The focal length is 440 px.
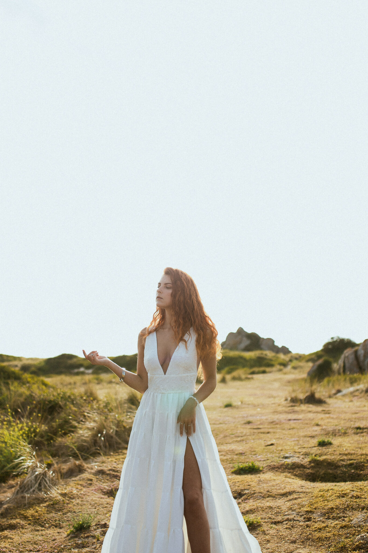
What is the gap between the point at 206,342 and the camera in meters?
3.51

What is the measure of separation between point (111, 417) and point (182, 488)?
5.96 metres

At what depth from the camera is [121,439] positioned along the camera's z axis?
8.25 meters

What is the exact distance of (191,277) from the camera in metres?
3.64

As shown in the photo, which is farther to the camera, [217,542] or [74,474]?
[74,474]

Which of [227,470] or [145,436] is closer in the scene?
[145,436]

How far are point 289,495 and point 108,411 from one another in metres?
5.37

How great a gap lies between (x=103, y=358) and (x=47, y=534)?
274cm

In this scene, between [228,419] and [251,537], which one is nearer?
[251,537]

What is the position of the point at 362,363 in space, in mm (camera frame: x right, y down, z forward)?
(7773, 3852, 19299)

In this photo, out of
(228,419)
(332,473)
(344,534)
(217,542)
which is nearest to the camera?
(217,542)

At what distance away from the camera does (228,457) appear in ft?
22.7

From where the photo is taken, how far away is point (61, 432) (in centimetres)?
865

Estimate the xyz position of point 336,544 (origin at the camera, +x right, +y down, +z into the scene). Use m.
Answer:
(1.30, 2.28, 3.67)

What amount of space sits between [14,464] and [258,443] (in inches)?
158

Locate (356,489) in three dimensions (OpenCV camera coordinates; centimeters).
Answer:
(185, 228, 465)

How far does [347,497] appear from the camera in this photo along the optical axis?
446 cm

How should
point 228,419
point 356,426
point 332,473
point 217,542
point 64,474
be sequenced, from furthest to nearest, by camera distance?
point 228,419, point 356,426, point 64,474, point 332,473, point 217,542

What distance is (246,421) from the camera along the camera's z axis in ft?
32.7

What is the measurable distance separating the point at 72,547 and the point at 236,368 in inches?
1146

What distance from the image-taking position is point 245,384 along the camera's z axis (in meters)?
21.8

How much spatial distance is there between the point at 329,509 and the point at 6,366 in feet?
30.2

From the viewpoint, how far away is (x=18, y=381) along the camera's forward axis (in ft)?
36.4
